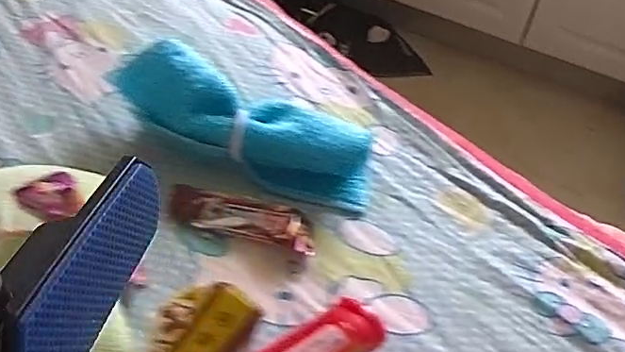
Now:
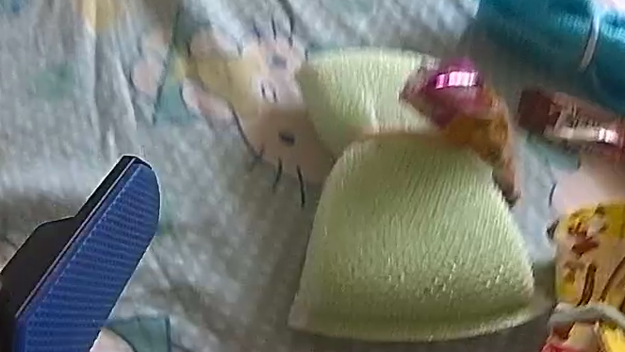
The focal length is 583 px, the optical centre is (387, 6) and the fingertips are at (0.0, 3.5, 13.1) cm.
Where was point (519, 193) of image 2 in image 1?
[155, 278]
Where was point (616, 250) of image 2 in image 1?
[193, 329]
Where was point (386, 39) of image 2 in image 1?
[64, 149]
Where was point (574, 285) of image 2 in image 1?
out of view
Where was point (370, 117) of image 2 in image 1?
[2, 220]
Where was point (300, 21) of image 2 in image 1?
out of view
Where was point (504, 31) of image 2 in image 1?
[162, 134]
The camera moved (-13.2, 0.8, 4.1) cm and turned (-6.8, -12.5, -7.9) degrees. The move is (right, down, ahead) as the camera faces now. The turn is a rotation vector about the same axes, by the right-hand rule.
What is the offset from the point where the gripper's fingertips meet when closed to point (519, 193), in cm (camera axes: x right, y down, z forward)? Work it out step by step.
In image 1: (155, 278)
Lens distortion: too large to triangulate
Estimated depth ≈ 22.7 cm
Right of the camera ≈ 5.5 cm
Down from the camera ≈ 7.7 cm
Offset = (right, down, depth) - fingertips = (5.5, 7.7, 22.7) - (0.0, 3.5, 13.1) = (5.5, 4.2, 9.6) cm
Between the fingers? no
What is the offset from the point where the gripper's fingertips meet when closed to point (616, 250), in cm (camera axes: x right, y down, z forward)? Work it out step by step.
In image 1: (193, 329)
Lens distortion: too large to triangulate
Estimated depth ≈ 18.9 cm
Right of the camera ≈ 8.4 cm
Down from the camera ≈ 9.0 cm
Offset = (right, down, depth) - fingertips = (8.4, 9.0, 18.9) - (0.0, 3.5, 13.1) = (8.4, 5.5, 5.8) cm
Between the fingers? no
